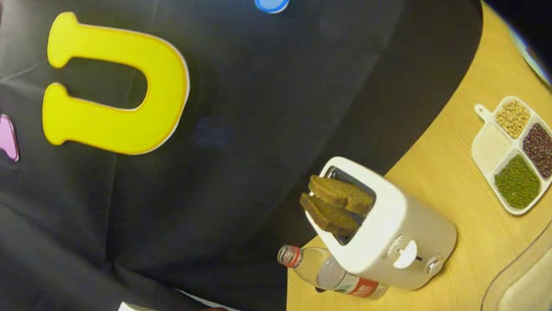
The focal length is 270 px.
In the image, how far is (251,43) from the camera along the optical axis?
0.390 m

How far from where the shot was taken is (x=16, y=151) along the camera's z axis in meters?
0.427

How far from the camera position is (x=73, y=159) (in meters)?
0.467

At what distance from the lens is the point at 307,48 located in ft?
1.295

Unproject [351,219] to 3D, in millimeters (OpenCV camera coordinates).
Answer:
(106, 88, 338)

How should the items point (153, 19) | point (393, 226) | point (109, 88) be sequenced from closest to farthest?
point (393, 226) < point (153, 19) < point (109, 88)

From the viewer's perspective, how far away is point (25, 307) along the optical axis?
0.461m

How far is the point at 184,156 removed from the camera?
0.496m

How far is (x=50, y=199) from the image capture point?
474 millimetres

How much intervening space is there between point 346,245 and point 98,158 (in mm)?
518

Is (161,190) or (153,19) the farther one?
(161,190)

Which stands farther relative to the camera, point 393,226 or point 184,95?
point 184,95

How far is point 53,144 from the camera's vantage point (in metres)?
0.446

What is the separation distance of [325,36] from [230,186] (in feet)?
1.236

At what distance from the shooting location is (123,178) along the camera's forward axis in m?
0.504

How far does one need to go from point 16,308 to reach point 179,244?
0.824m

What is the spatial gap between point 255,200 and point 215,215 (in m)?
0.102

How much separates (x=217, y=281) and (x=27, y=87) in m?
0.747

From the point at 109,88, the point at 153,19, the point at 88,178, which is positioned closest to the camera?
the point at 153,19

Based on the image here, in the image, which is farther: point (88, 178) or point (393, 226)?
point (88, 178)

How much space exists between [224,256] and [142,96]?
0.466 meters

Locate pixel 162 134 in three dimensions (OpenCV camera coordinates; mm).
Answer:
(-207, -51, 462)

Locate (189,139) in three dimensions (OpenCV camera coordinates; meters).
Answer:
(-0.159, -0.037, 0.478)
